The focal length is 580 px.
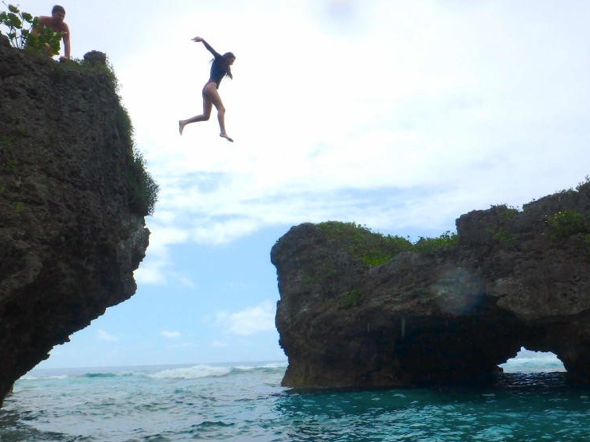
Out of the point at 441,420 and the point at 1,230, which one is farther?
the point at 441,420

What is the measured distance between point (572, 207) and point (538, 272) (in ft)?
7.72

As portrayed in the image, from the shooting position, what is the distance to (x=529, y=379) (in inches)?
910

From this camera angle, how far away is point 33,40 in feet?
34.8

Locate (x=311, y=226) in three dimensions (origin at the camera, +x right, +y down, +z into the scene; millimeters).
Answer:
(735, 269, 25075)

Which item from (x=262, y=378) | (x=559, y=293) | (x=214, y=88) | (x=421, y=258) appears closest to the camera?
(x=214, y=88)

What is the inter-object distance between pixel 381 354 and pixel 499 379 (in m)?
5.62

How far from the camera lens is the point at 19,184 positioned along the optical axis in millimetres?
9132

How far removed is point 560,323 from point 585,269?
5.85 ft

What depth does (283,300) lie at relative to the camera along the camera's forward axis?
24580 millimetres

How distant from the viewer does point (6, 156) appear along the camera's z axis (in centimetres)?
917

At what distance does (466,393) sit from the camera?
17636 millimetres

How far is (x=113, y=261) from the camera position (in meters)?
11.3

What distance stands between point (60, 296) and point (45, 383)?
131 ft

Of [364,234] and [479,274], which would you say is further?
[364,234]

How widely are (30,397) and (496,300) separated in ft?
72.4

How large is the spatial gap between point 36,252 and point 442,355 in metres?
17.6

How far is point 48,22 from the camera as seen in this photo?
11.8 meters

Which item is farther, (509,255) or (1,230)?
(509,255)

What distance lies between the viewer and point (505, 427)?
10835 mm

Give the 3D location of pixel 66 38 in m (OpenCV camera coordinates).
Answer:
(-4.54, -3.63, 12.07)

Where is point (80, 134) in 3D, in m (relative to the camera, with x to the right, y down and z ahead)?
(-3.79, -1.52, 10.61)

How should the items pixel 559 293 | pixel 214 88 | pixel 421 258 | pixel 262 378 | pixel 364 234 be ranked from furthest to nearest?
pixel 262 378 > pixel 364 234 > pixel 421 258 > pixel 559 293 > pixel 214 88
